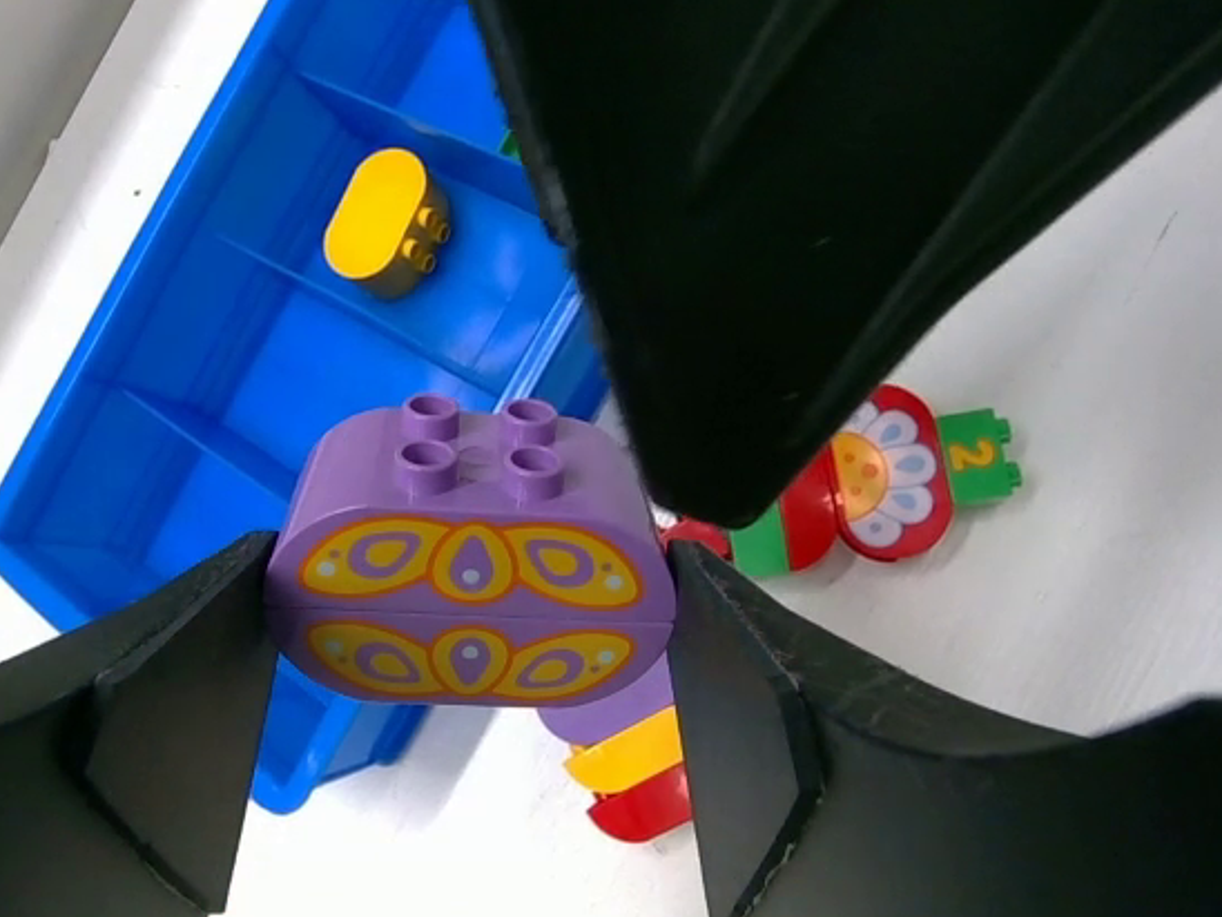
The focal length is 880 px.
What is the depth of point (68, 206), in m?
0.510
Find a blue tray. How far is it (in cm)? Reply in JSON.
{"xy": [226, 349], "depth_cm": 43.4}
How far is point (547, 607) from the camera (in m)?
0.134
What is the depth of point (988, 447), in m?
0.302
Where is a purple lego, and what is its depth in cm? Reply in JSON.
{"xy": [469, 556], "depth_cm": 12.8}
